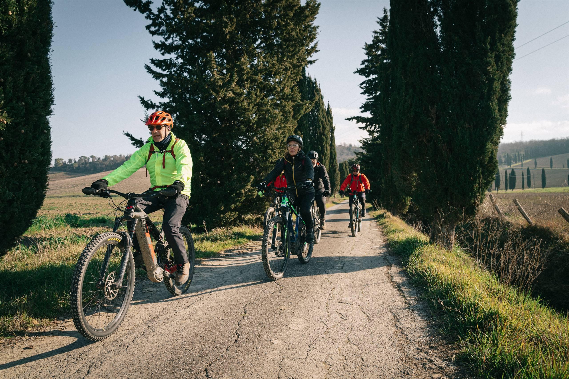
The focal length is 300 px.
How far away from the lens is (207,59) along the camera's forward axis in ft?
29.6

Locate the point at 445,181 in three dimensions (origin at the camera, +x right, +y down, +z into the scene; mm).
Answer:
(3579, -178, 6699)

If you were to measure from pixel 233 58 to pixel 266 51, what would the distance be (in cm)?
126

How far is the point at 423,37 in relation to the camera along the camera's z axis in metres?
7.04

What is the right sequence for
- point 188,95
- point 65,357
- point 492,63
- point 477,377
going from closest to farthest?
1. point 477,377
2. point 65,357
3. point 492,63
4. point 188,95

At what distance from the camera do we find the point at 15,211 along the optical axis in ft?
14.1

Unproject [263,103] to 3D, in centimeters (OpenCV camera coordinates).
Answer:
(-68, -279, 980)

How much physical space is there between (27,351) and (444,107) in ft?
25.6

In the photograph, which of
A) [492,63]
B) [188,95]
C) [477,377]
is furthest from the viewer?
[188,95]

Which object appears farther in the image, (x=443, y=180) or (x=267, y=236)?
(x=443, y=180)

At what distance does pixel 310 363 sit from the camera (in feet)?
7.78

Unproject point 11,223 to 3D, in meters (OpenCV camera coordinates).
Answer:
(-3.92, 0.49, 4.32)

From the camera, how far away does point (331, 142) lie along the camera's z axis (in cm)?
3694

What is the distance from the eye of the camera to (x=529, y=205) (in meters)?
15.8

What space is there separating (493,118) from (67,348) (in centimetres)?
765

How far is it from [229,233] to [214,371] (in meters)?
6.46

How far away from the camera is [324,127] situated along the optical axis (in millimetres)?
31859

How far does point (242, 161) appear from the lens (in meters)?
9.87

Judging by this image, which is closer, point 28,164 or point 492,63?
point 28,164

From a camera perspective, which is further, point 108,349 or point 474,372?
point 108,349

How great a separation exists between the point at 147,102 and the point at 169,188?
721cm

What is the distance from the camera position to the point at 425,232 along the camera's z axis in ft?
40.9

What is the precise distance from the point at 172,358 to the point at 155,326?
0.74 metres
